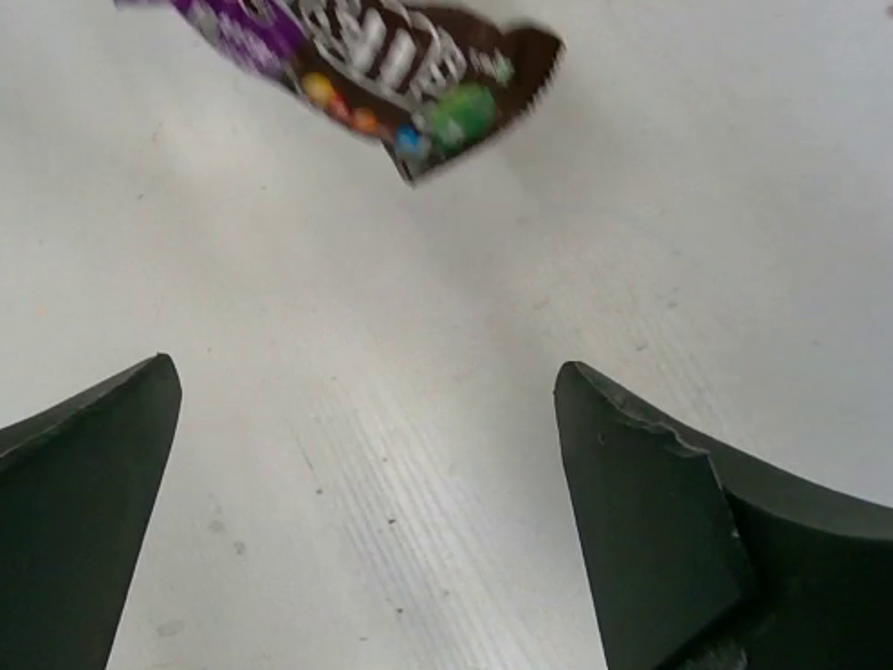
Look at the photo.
### Can you confirm the jaws are lined up with the packet at pixel (417, 76) to within 40 mm? (yes/no)
yes

### how far forward along the tool axis is the packet at pixel (417, 76) relative to the finger tips
approximately 82 mm

